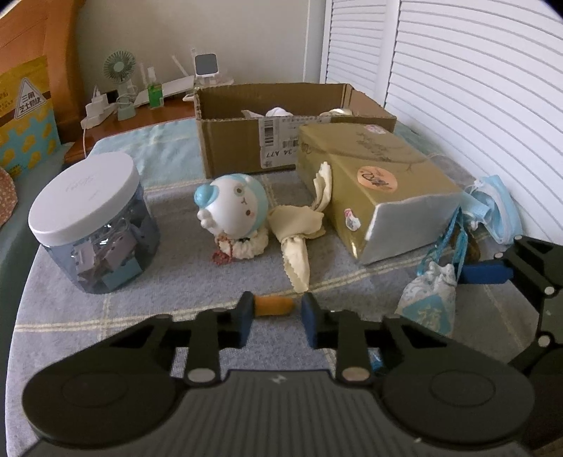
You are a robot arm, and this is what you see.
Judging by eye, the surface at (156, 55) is 0.676 m from the camera.
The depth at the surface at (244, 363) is 0.140 m.
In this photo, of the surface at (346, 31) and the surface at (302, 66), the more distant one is the surface at (302, 66).
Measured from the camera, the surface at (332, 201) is 0.205 m away.
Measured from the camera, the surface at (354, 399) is 0.049 m away.
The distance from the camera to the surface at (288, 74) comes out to 0.860 m.
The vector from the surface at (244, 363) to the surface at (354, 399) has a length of 0.105 m.
